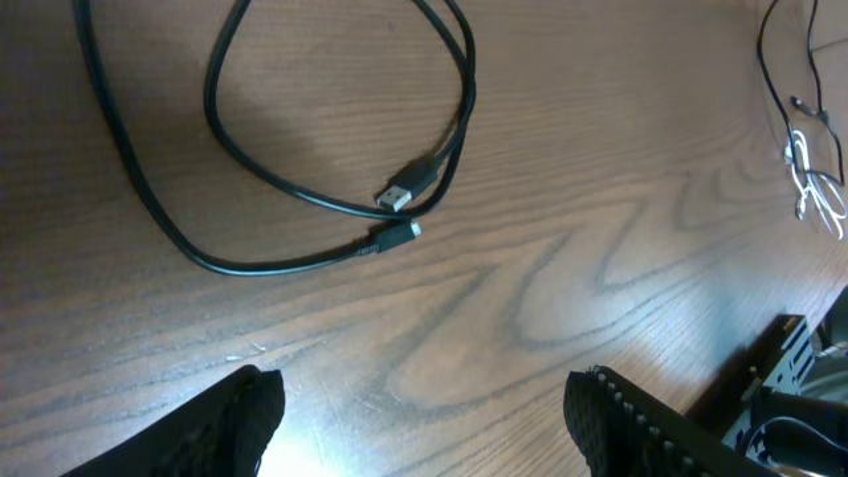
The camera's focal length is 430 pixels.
(1) The small plug located at (416,176) is the target. How far do I shift sideways and vertically to align?
Solution: 0.5 cm to the left and 0.4 cm up in the end effector's frame.
(2) Depth of the small plug located at (416,176) from the viewer?
Solution: Roughly 22.1 cm.
